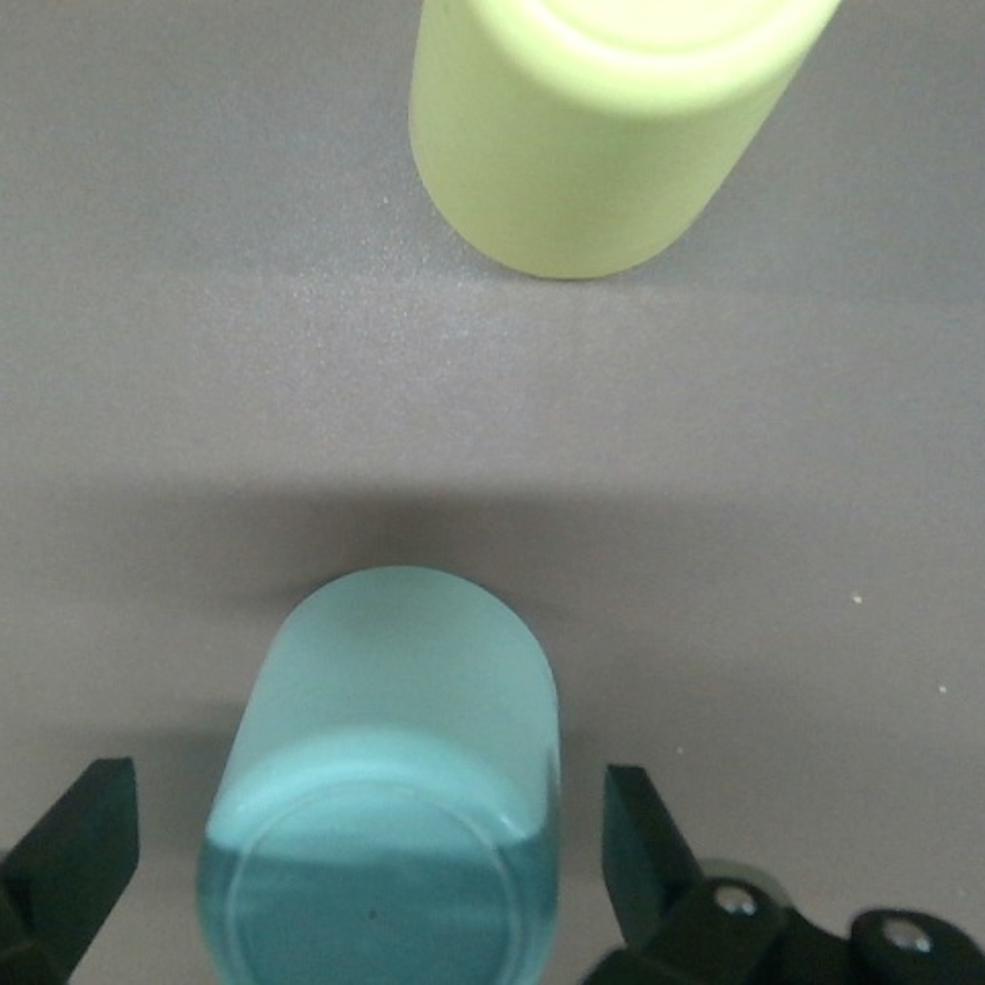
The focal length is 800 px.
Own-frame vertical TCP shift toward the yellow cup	up
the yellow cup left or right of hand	right
